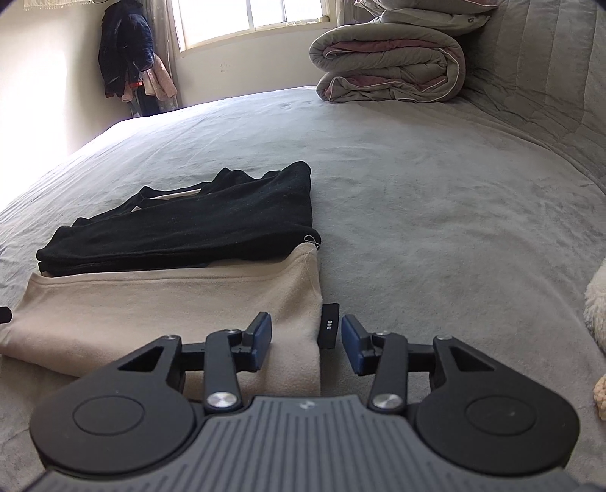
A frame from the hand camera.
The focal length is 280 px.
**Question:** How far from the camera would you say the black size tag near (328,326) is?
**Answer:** 161 millimeters

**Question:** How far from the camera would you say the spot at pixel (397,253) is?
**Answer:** 233 millimeters

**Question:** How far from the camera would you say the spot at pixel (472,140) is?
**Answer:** 419 millimeters

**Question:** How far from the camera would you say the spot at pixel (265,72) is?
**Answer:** 2080 millimeters

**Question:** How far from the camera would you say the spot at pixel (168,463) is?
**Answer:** 34 millimeters

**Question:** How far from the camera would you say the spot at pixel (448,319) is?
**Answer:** 172 millimeters

